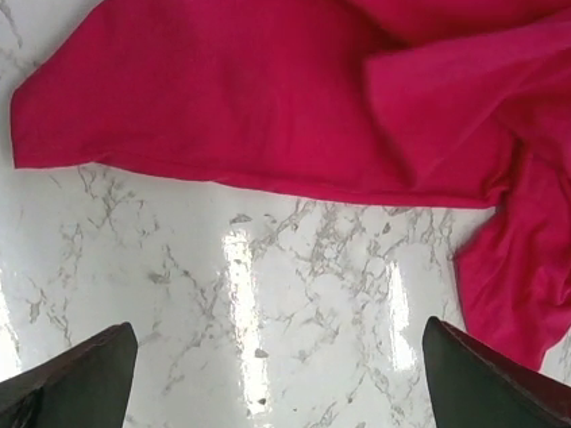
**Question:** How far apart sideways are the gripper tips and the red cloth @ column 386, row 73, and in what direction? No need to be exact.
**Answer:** 7 cm to the right

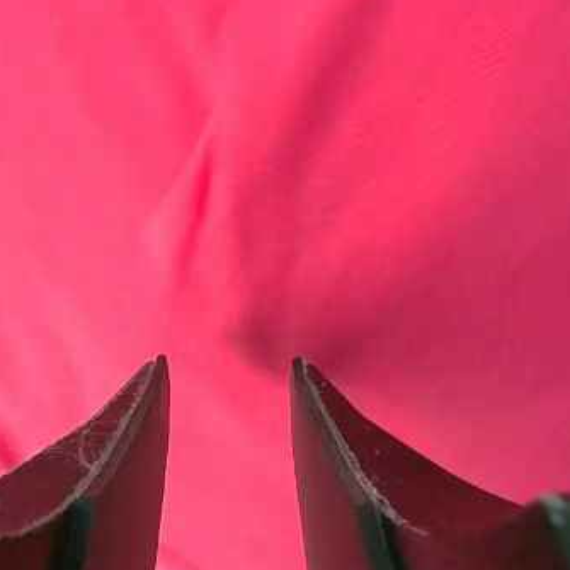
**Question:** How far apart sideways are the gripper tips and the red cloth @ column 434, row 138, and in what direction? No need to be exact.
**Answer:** 4 cm to the right

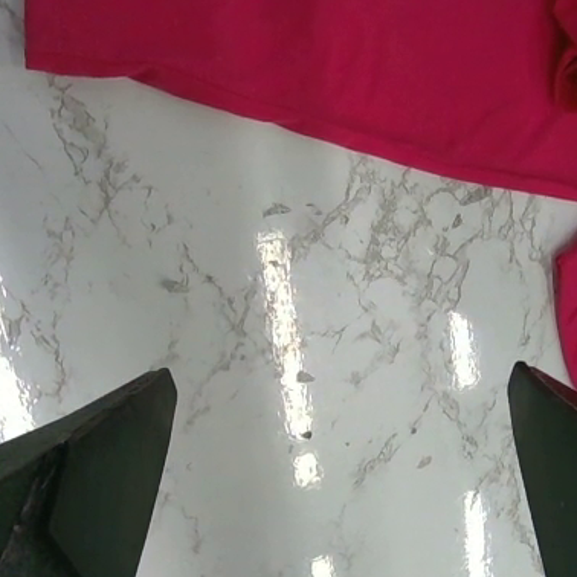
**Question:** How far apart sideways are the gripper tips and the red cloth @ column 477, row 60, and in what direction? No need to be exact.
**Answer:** 8 cm to the right

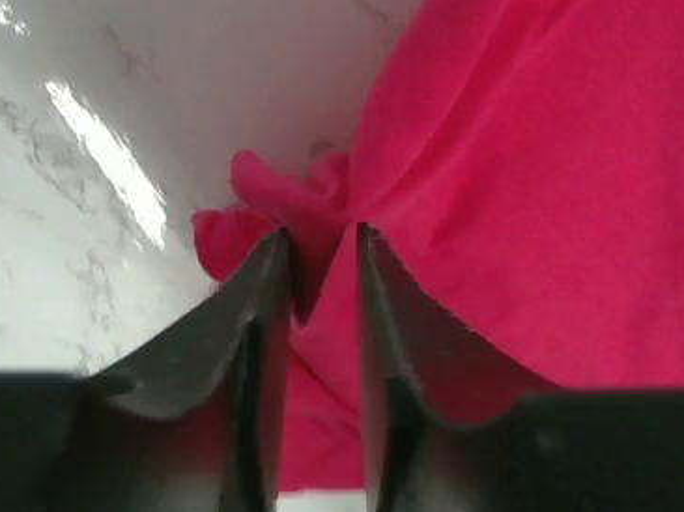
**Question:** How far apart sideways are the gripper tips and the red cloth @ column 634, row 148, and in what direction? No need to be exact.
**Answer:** 13 cm to the right

